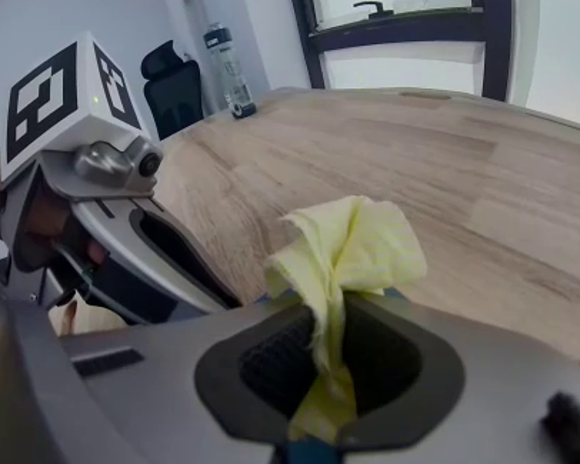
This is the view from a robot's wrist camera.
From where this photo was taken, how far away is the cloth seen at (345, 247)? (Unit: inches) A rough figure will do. Estimated at 4 in.
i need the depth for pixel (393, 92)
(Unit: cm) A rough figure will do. Estimated at 38 cm.
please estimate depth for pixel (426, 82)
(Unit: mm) Depth: 570 mm.
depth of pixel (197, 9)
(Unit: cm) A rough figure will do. Around 100 cm.
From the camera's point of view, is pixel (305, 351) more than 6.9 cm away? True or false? true
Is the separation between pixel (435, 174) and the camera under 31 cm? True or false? true
